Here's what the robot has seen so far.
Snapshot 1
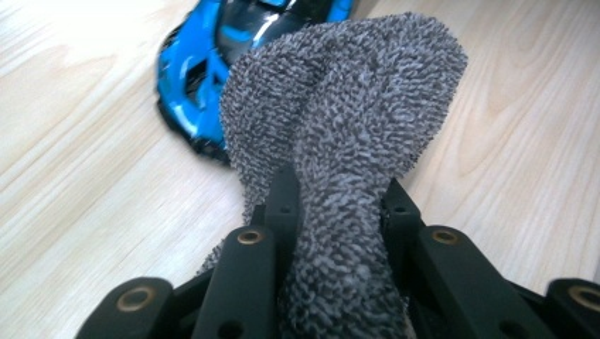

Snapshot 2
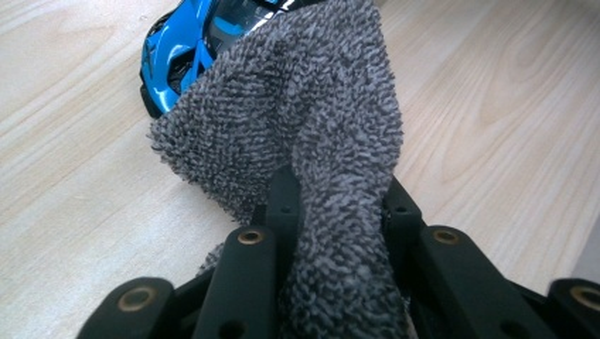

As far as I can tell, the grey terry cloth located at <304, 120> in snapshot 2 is 8.8 cm from the camera.
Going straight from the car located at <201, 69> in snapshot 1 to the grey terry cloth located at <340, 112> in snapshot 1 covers 7.6 cm.
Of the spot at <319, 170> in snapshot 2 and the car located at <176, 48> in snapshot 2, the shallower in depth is the spot at <319, 170> in snapshot 2.
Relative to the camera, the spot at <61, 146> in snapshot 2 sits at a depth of 12.8 cm.
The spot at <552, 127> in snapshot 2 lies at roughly 16.9 cm from the camera.
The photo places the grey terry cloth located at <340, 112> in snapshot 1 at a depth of 7.8 cm.
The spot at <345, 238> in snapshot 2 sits 6.9 cm from the camera.
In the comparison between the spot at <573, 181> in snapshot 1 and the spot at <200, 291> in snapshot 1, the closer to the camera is the spot at <200, 291> in snapshot 1.
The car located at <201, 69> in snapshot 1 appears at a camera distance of 12.8 cm.
